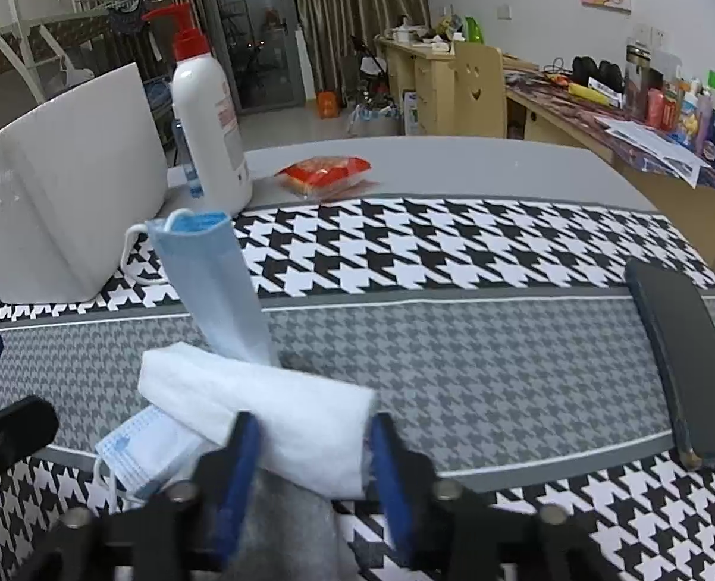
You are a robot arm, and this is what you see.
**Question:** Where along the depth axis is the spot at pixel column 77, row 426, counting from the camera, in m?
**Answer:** I'd say 0.154 m.

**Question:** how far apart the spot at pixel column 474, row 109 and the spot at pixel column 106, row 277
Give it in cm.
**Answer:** Close to 108.5 cm.

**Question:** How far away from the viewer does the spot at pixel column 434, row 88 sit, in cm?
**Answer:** 148.3 cm from the camera.

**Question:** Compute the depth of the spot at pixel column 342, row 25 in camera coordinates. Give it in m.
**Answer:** It's roughly 2.771 m from the lens.

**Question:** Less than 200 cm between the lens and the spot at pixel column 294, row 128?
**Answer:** no

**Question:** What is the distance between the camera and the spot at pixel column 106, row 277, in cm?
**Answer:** Somewhere near 24.9 cm.

